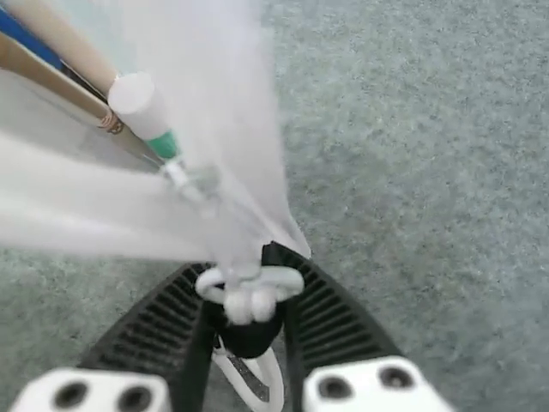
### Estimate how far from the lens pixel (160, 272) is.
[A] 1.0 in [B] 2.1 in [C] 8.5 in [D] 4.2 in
[C]

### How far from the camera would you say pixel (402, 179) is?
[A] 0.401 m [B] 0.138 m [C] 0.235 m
[C]

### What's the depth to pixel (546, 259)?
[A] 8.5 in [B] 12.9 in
[A]

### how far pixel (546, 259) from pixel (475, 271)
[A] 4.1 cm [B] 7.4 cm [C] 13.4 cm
[A]

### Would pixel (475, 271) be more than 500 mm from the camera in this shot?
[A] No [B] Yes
[A]

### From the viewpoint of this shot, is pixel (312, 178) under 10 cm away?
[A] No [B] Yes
[A]

